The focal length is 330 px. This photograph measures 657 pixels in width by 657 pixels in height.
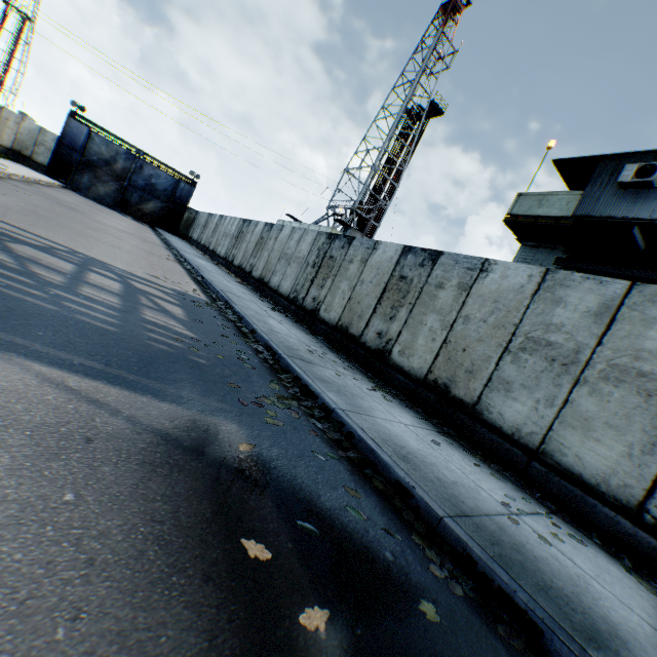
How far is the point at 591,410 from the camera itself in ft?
15.4

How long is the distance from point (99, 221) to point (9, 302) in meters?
14.6

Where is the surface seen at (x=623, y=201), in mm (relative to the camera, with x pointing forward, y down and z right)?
(8359, -3226, 7510)

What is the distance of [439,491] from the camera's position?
339cm

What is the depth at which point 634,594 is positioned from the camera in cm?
320

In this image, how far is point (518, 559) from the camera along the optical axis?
2789 millimetres

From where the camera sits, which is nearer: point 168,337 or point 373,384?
point 168,337

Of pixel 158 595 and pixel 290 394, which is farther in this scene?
pixel 290 394

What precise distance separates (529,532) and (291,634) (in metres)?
3.06

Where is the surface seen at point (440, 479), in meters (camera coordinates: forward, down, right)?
(3.70, 1.71, 1.27)

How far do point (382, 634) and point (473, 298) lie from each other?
19.9 feet

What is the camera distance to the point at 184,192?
3438 cm

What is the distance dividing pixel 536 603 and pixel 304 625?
5.91ft

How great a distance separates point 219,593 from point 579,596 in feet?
9.64

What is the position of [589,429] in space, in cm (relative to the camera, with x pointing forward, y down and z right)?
(466, 143, 370)

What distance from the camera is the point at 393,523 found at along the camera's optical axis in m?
2.82

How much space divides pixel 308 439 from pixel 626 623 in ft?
9.83

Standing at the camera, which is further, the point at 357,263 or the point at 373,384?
the point at 357,263

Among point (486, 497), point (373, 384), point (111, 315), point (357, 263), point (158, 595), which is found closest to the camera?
point (158, 595)

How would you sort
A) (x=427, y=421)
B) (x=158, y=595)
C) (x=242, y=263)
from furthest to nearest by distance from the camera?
(x=242, y=263)
(x=427, y=421)
(x=158, y=595)

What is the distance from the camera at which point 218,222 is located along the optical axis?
85.9ft

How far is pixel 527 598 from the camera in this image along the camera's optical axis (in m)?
2.31

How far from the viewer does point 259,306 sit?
36.0 feet
